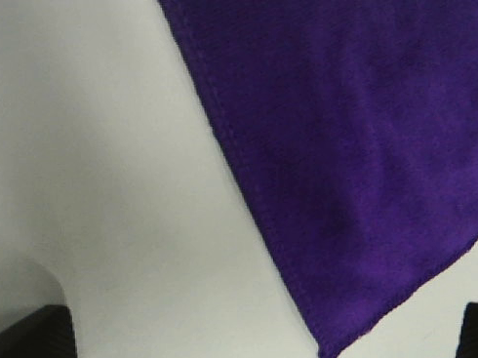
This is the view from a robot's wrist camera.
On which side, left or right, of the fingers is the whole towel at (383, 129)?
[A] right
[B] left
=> A
